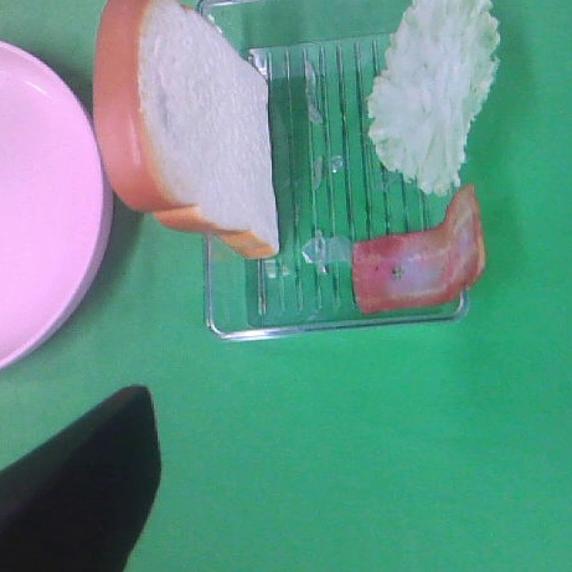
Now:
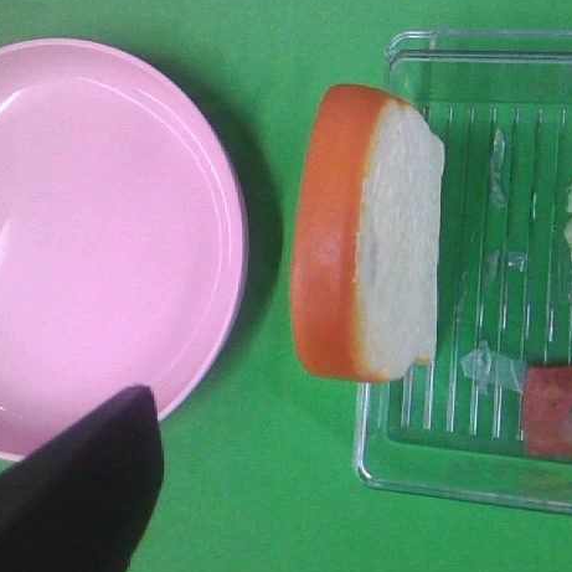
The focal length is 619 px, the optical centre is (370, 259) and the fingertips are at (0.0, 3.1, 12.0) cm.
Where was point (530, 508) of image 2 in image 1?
[362, 324]
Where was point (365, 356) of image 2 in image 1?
[167, 182]
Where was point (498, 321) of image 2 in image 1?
[329, 215]
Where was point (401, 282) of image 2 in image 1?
[207, 145]
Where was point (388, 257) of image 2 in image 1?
[184, 114]
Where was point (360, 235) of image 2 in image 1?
[141, 78]
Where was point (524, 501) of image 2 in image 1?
[357, 322]
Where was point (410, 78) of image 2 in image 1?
[228, 28]
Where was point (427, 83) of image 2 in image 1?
[245, 33]
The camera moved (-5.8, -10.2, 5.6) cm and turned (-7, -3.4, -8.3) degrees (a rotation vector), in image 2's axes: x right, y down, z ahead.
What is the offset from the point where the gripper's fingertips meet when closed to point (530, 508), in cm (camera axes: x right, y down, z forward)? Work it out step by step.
Same point in image 1: (362, 324)
Lens distortion: small
Without the rotation = (362, 324) rotated by (7, 3.4, 8.3) degrees = (395, 249)
Parallax in y = 249 - 508 = -259 px
Pixels from centre = 249 - 259 = -10 px
Depth = (focal length × move down - pixels from centre × move ahead) / parallax = (619 × (-10.2) - (-10) × 5.6) / (-259) = (-6313.8 - (-56)) / (-259) = -6257.8 / (-259) = 24.2 cm
Right of the camera = (x - centre x) × depth / focal length = (530 - 370) × 24.2 / 619 = 6.3 cm
Down from the camera = (y - centre y) × depth / focal length = (508 - 259) × 24.2 / 619 = 9.7 cm
From the fingertips = (right, down, depth) - fingertips = (6.3, 9.7, 24.2) - (0.0, 3.1, 12.0) = (6.3, 6.6, 12.2) cm
Between the fingers? no
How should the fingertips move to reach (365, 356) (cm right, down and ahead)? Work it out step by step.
Same point in image 1: (167, 182)
Lens distortion: small
Without the rotation = (167, 182) rotated by (7, 3.4, 8.3) degrees = (221, 79)
Parallax in y = 79 - 356 = -277 px
Pixels from centre = 79 - 259 = -180 px
Depth = (focal length × move down - pixels from centre × move ahead) / parallax = (619 × (-10.2) - (-180) × 5.6) / (-277) = (-6313.8 - (-1008)) / (-277) = -5305.8 / (-277) = 19.2 cm
Right of the camera = (x - centre x) × depth / focal length = (365 - 370) × 19.2 / 619 = -0.2 cm
Down from the camera = (y - centre y) × depth / focal length = (356 - 259) × 19.2 / 619 = 3.0 cm
From the fingertips = (right, down, depth) - fingertips = (-0.2, 3.0, 19.2) - (0.0, 3.1, 12.0) = (-0.2, -0.1, 7.2) cm
Between the fingers? no
